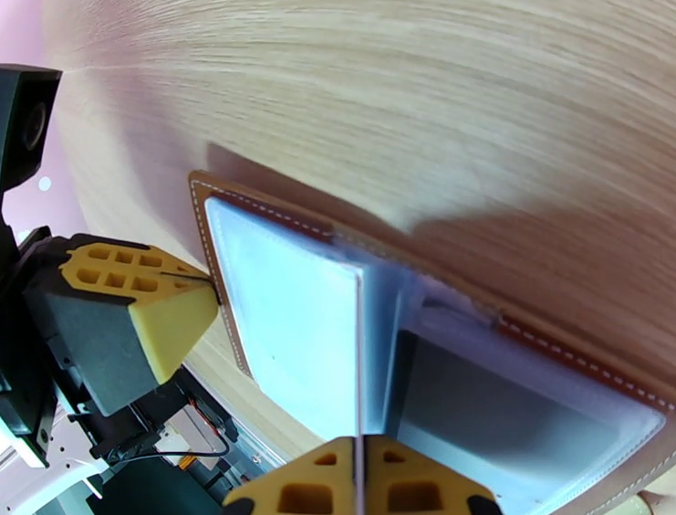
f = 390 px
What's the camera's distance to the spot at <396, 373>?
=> 0.097 m
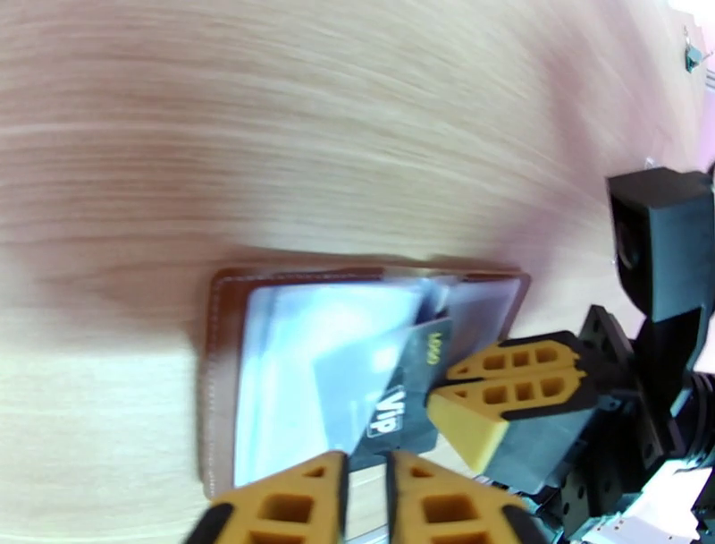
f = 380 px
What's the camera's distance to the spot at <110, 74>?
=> 0.057 m
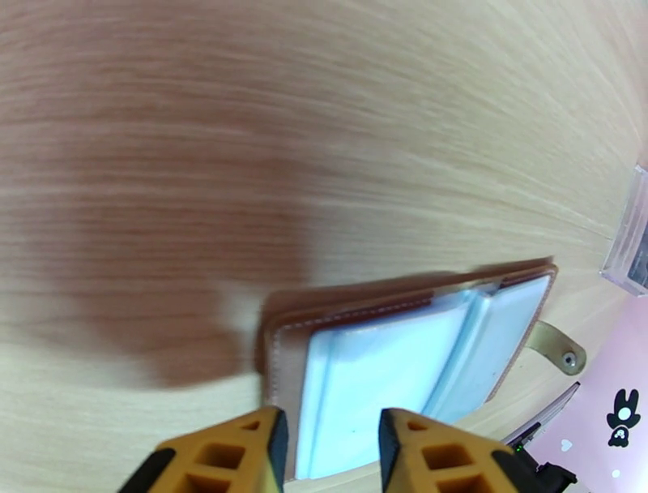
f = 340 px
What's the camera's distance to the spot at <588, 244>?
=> 0.179 m
